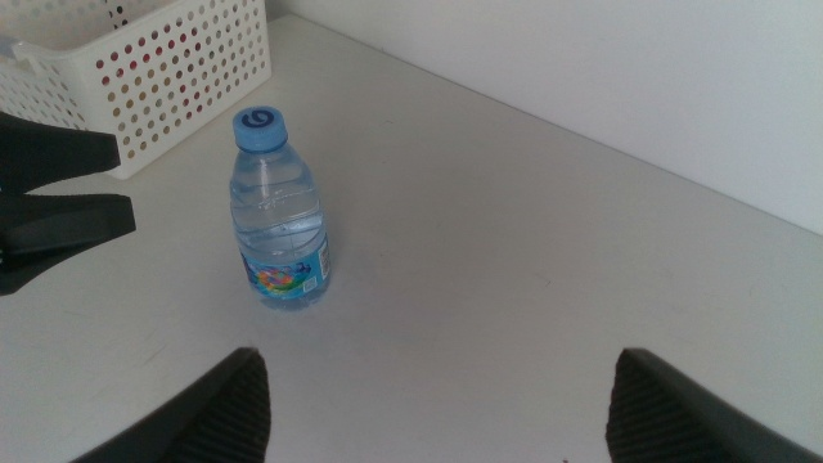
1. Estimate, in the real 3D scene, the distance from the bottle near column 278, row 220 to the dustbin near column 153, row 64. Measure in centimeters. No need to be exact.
Close to 26 centimeters.
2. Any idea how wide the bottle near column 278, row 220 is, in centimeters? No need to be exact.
About 6 centimeters across.
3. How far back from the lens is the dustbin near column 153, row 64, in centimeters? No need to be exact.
Depth: 54 centimeters.
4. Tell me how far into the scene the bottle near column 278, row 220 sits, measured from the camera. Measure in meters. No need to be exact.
Depth: 0.39 meters.
